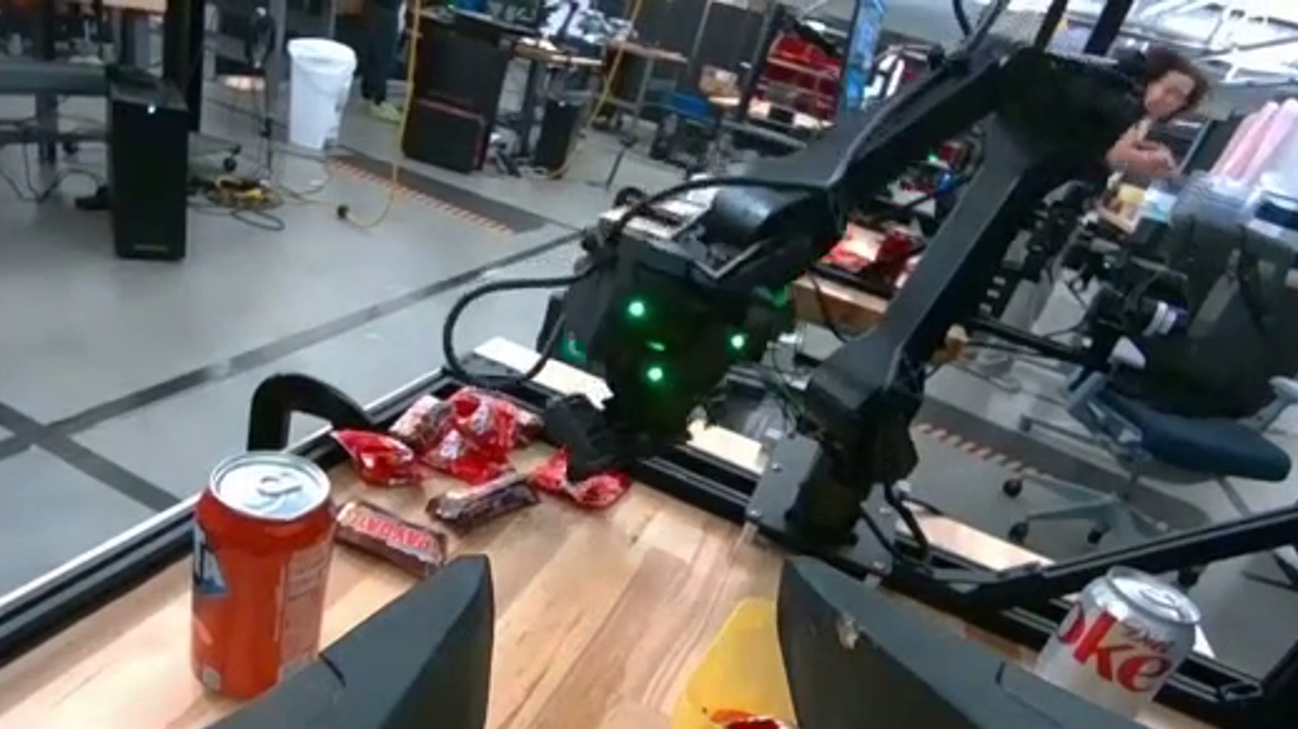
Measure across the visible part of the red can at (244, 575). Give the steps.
True size: about 6.1 cm
Opposite edges: (193, 574), (325, 577)
Apparent size = sqrt((325 - 193)^2 + (577 - 574)^2) = 132 px
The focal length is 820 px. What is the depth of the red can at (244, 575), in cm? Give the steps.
Depth = focal length * true size / apparent size = 820 * 6.1 / 132 = 37.9 cm
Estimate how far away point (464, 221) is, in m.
4.75
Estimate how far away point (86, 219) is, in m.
3.37
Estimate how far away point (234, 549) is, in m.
0.37
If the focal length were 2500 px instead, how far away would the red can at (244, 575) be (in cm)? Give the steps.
Depth = focal length * true size / apparent size = 2500 * 6.1 / 132 = 115.5 cm
